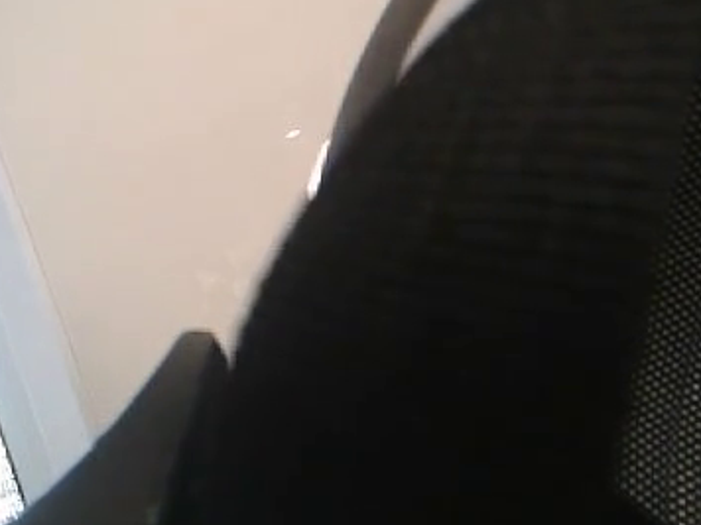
From the lens, pixel (63, 46) is about 818 millimeters away.
Of the two, pixel (95, 199) and pixel (424, 398), the one nearest the camera is pixel (424, 398).
Taking depth into account, pixel (530, 457) and pixel (63, 46) are 809 millimeters apart.
A straight line from pixel (424, 398) to pixel (152, 484) would be 24 millimeters long.
The distance separating pixel (184, 490) and pixel (465, 406) is roughly 25 millimeters.
From the viewpoint of this photo, pixel (530, 457) is 79 millimeters away.
The estimated depth of pixel (152, 484) from the camera is 84 millimeters.
